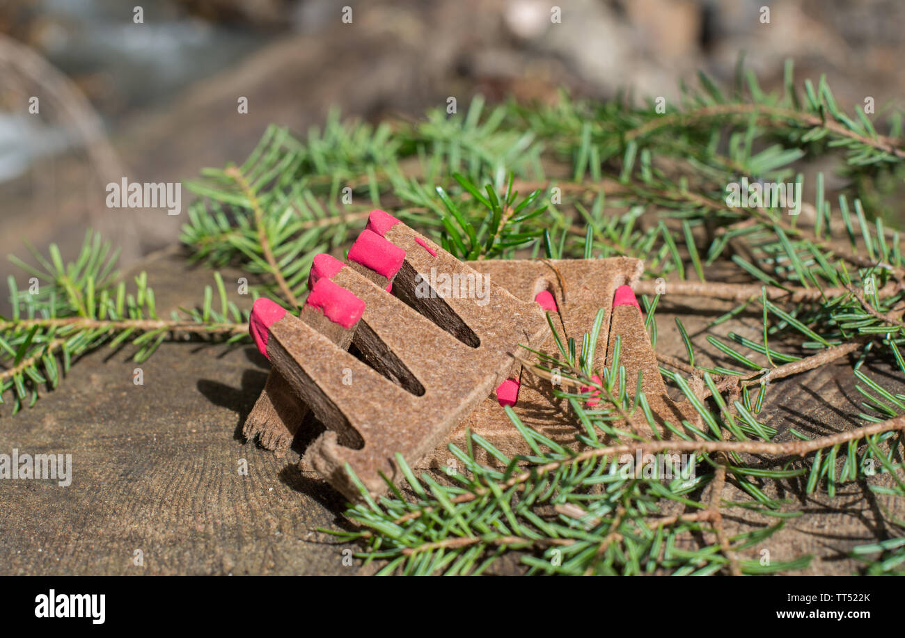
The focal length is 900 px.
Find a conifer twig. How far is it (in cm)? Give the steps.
Position in the image: (262, 234)
Opposite edges: (235, 166), (293, 306)
Span in pixels = sqrt((293 - 235)^2 + (306 - 166)^2) = 152 px
Actual span ≈ 4.7 cm
Distance from the camera = focal length * actual span / span in pixels = 900 * 4.7 / 152 = 27.8 cm
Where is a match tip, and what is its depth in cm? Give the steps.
Position in the image: (376, 253)
Opposite edges: (353, 243), (401, 265)
Span in pixels = sqrt((401 - 353)^2 + (265 - 243)^2) = 53 px
Actual span ≈ 1.3 cm
Distance from the camera = focal length * actual span / span in pixels = 900 * 1.3 / 53 = 22.1 cm
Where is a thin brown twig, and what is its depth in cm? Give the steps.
Position in the image: (720, 517)
Opposite edges: (721, 454), (732, 575)
Span in pixels = sqrt((732 - 721)^2 + (575 - 454)^2) = 121 px
Actual span ≈ 2.6 cm
Distance from the camera = focal length * actual span / span in pixels = 900 * 2.6 / 121 = 19.3 cm
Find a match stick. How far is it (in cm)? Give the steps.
Position in the image: (277, 392)
Opposite edges: (262, 446), (340, 261)
Span in pixels = sqrt((340 - 262)^2 + (446 - 261)^2) = 201 px
Actual span ≈ 4.9 cm
Distance from the camera = focal length * actual span / span in pixels = 900 * 4.9 / 201 = 21.9 cm
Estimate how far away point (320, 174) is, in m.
0.330
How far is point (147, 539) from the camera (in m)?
0.207
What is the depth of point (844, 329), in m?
0.233
